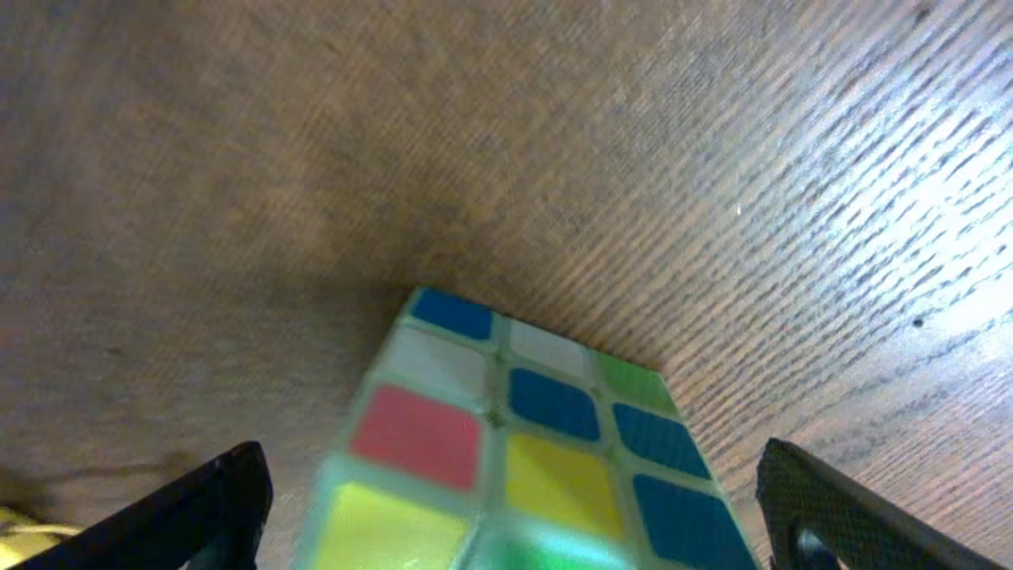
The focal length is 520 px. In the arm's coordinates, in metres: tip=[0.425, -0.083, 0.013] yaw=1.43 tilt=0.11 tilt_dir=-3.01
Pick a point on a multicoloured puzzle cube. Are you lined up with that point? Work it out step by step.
Multicoloured puzzle cube: pixel (518, 461)
Going straight down, the gripper lands at: (504, 405)
Gap right in the picture ≈ 0.003 m
Gap up in the picture ≈ 0.019 m, after correcting for the viewing angle (in raw pixels, the point is below the landing spot)
Picture right, in the arm's axes = (cos(yaw), sin(yaw)) = (cos(1.43), sin(1.43)) = (0.140, 0.990)
Picture up, in the arm's axes = (-sin(yaw), cos(yaw)) = (-0.990, 0.140)
Move = gap right × picture right + gap up × picture up = 0.003 × (0.140, 0.990) + 0.019 × (-0.990, 0.140) = (-0.018, 0.006) m
Target = tip + move = (0.425, -0.083) + (-0.018, 0.006) = (0.407, -0.077) m
Distance to move = √((-0.018)² + 0.006²) = 0.019 m
Lined up (within 0.02 m)? 0.019 < 0.02, so yes
